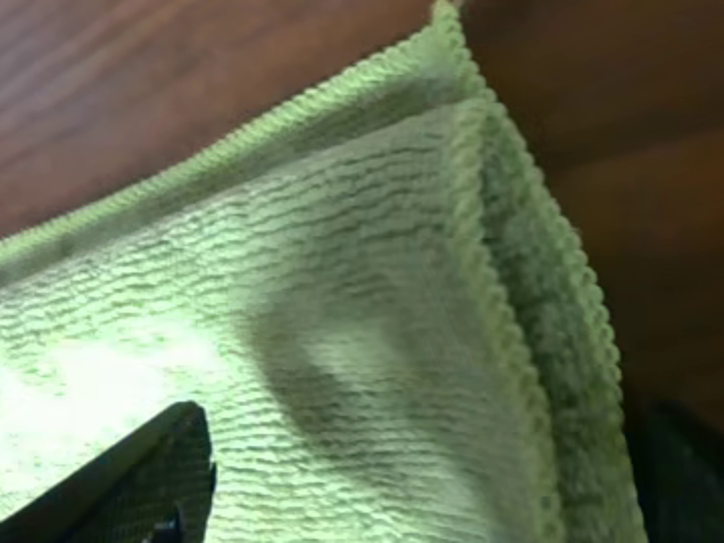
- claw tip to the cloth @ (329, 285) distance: 0.027m.
